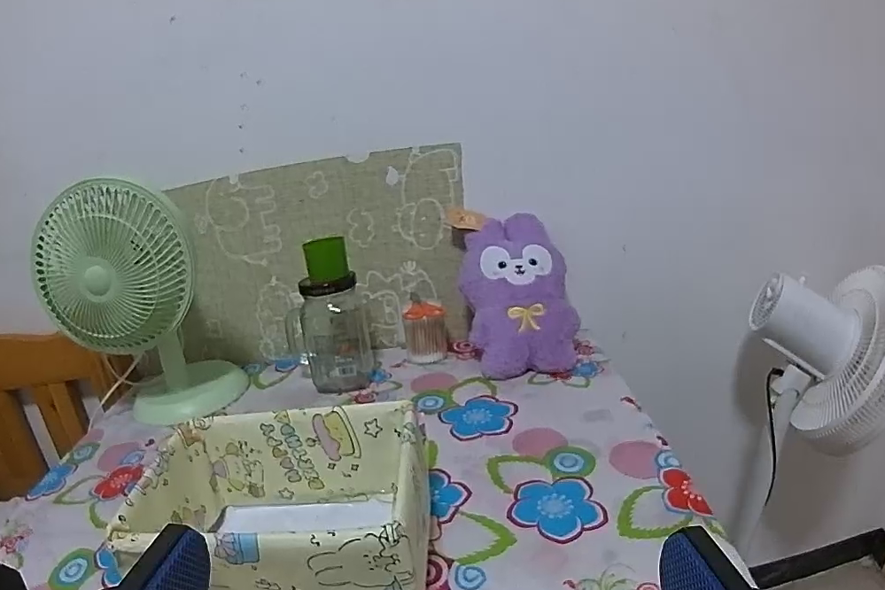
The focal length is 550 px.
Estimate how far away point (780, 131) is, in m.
0.669
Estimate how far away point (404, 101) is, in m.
0.669
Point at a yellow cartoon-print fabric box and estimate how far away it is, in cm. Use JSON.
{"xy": [312, 581], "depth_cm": 29.3}
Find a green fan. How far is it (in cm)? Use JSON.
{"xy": [110, 257], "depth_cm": 51.3}
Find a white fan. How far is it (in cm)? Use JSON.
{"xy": [858, 345], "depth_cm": 58.0}
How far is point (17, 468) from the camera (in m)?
0.867
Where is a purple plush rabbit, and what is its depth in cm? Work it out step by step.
Location: (514, 269)
Edge pixels: (471, 307), (564, 287)
Apparent span = sqrt((564 - 471)**2 + (307 - 287)**2) = 95 px
True span ~ 12.0 cm
Distance = focal length * true span / apparent span = 550 * 12.0 / 95 = 69.5 cm
